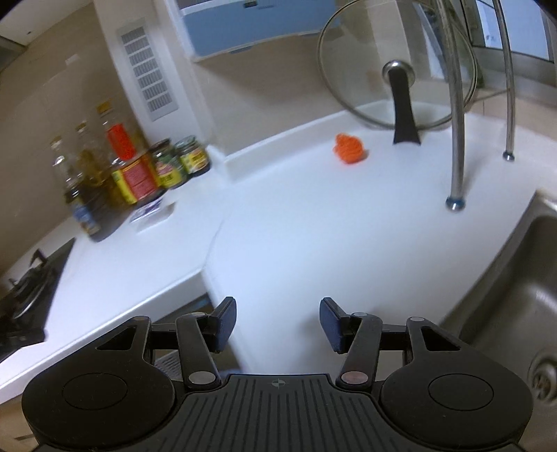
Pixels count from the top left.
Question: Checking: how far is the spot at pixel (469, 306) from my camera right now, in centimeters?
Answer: 19.3

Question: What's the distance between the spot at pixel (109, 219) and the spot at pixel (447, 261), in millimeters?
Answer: 675

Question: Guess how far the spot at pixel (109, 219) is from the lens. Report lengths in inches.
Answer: 21.7

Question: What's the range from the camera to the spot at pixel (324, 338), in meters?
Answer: 0.216

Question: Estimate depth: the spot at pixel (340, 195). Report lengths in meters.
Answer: 0.381

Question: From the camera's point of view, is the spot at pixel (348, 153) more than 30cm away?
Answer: yes

